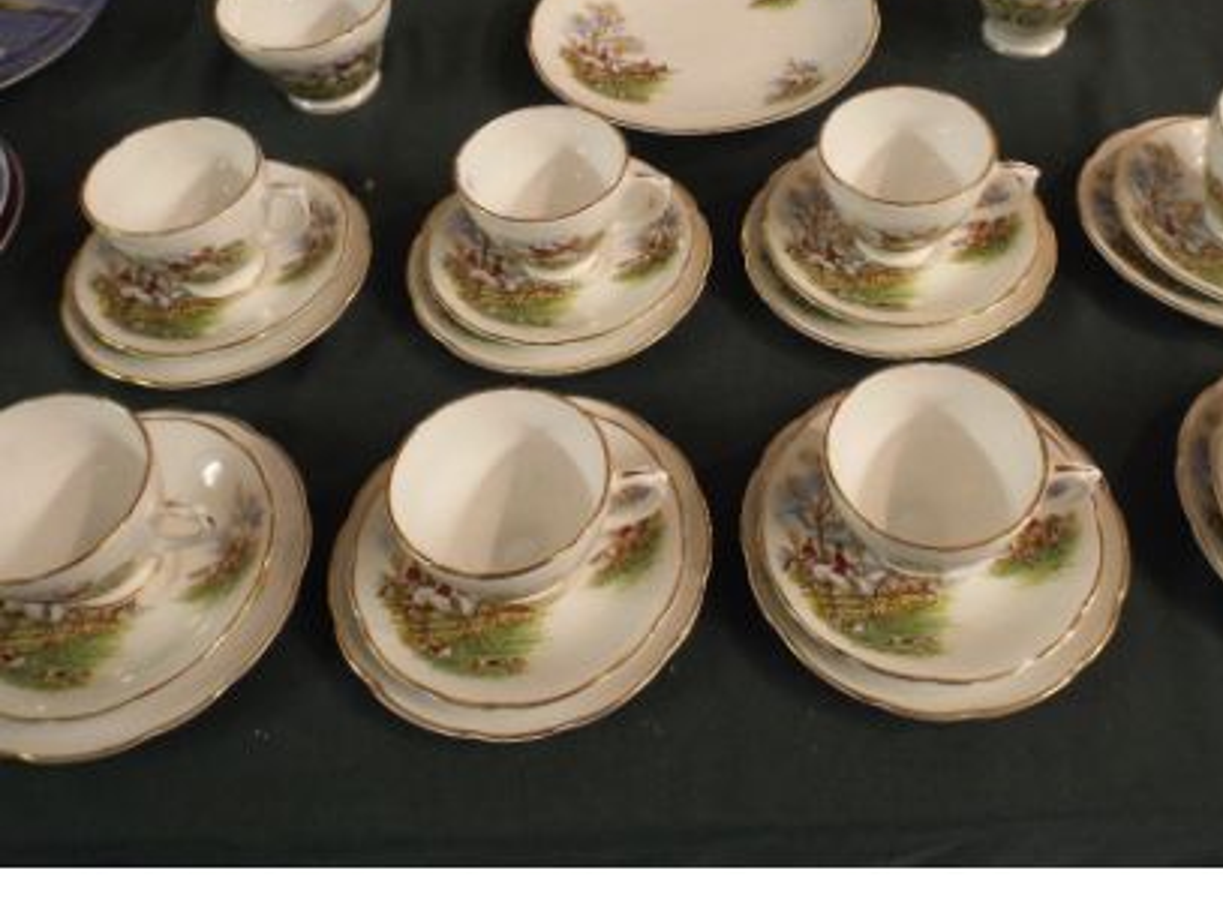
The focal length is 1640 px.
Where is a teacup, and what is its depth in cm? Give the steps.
Pixel: (942, 467)
Opposite edges: (824, 442), (1086, 497)
Size in pixels = √((1086 - 824)² + (497 - 442)²) = 268 px
Actual size ≈ 10.3 cm
Depth = focal length × actual size / size in pixels = 1640 × 10.3 / 268 = 63.0 cm
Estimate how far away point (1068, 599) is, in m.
0.599
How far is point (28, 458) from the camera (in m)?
0.633
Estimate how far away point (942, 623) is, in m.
0.600
